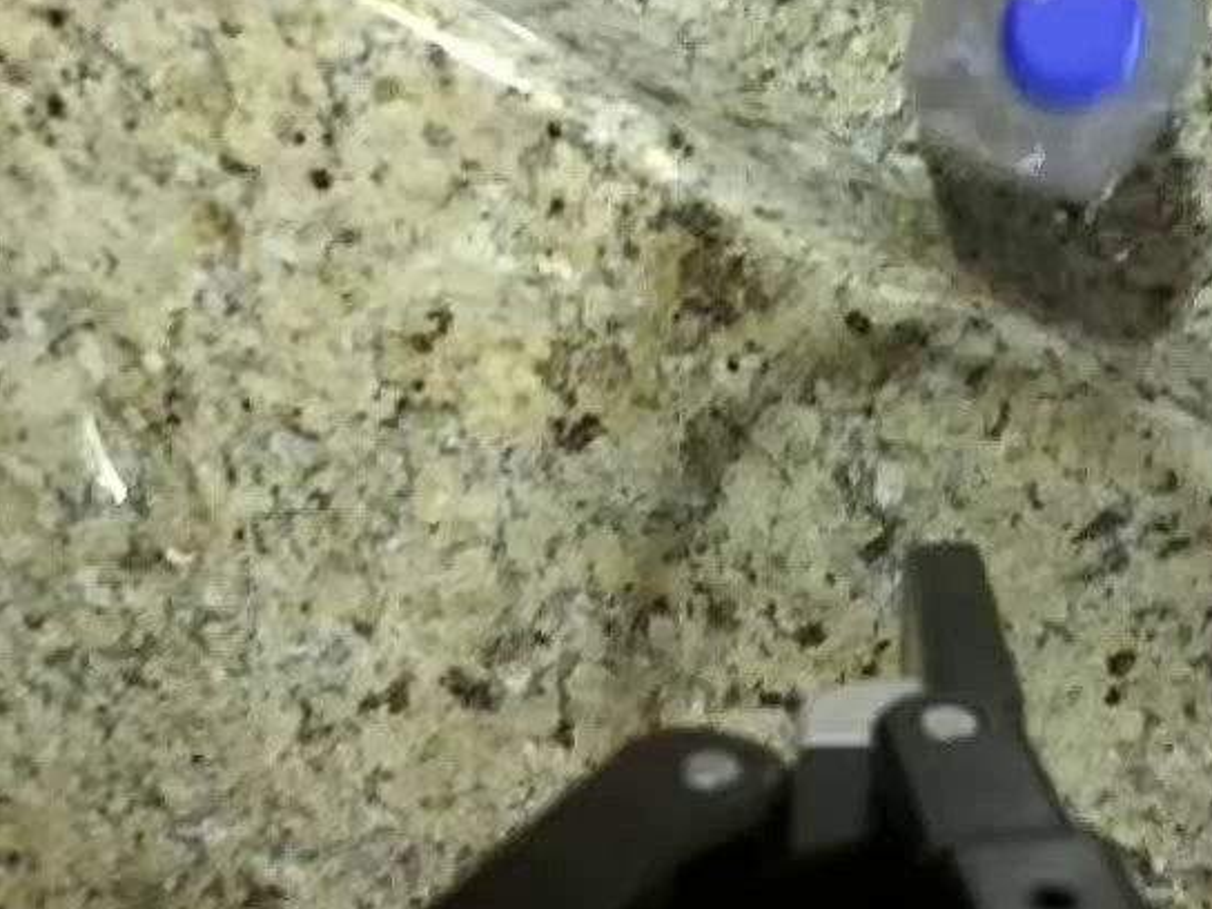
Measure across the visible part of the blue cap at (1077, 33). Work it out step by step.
Actual size ≈ 2.9 cm
Endpoints: (1001, 33), (1144, 33)
Size in pixels = 1144 - 1001 = 143 px
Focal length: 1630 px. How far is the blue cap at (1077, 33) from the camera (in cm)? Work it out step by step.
Depth = focal length * actual size / size in pixels = 1630 * 2.9 / 143 = 33.1 cm
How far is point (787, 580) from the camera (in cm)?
47.7
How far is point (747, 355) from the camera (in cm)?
44.7
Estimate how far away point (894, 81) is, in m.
0.520
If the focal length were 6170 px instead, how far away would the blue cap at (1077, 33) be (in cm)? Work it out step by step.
Depth = focal length * actual size / size in pixels = 6170 * 2.9 / 143 = 125.1 cm
